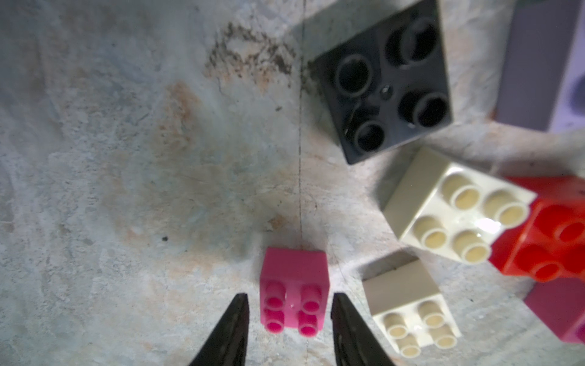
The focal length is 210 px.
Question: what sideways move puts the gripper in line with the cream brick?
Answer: Right by 54 mm

